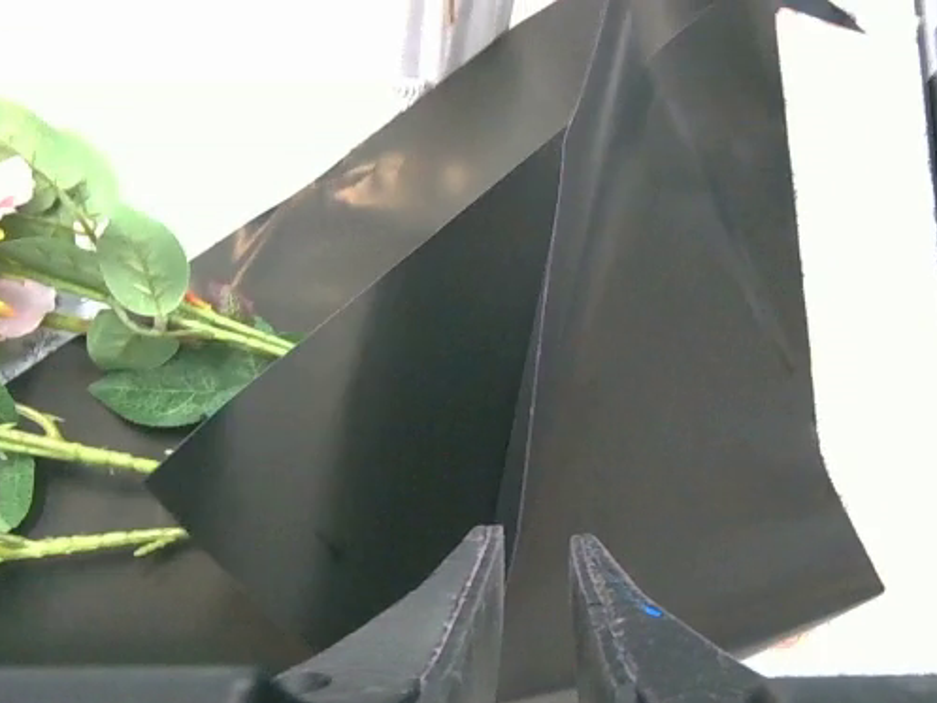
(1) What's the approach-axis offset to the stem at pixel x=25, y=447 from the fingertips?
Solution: 9.7 centimeters.
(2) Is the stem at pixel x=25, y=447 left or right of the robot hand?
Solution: Left.
